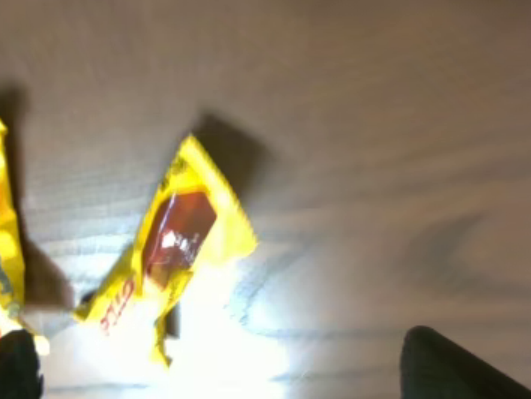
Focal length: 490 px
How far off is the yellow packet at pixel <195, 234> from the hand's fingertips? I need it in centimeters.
10.8 centimeters.
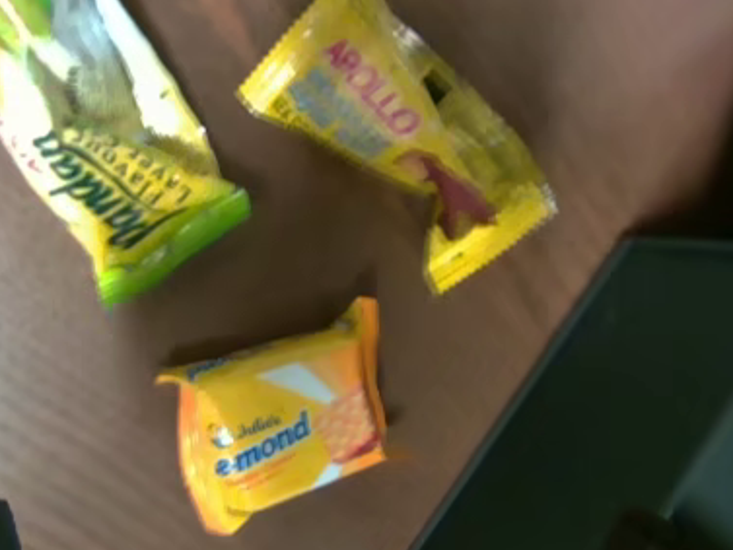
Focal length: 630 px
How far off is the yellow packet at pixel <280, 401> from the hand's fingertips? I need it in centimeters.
10.5 centimeters.
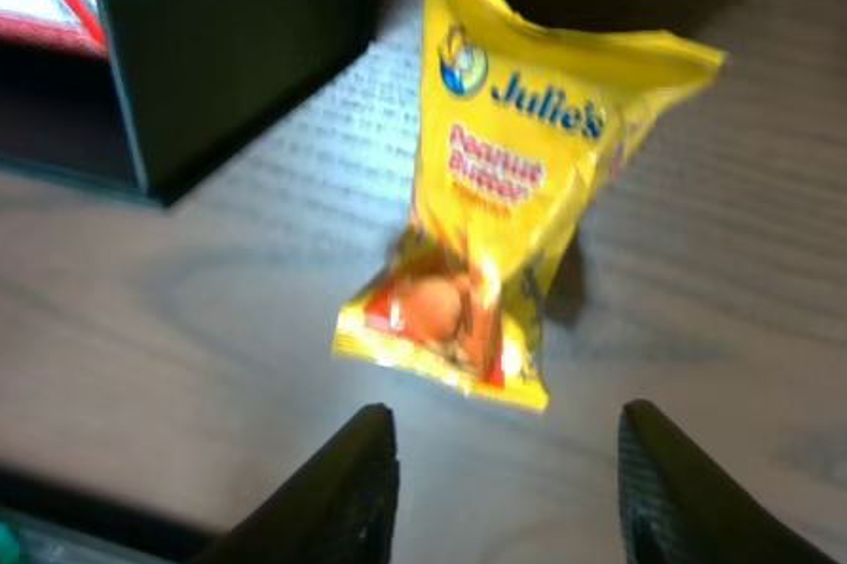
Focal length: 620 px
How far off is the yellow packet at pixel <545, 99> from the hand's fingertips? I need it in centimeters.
6.7 centimeters.
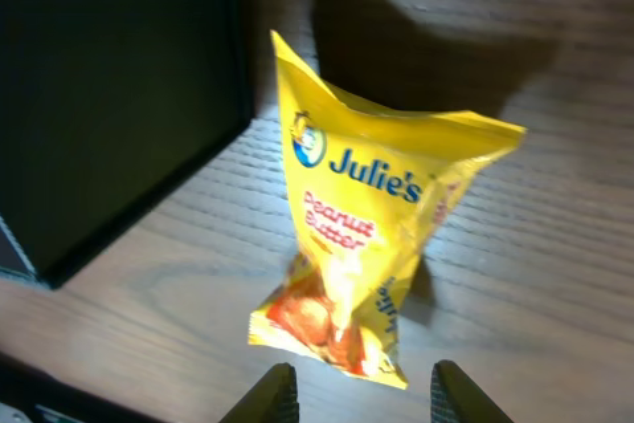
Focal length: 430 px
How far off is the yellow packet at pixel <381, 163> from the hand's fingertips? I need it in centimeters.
5.3 centimeters.
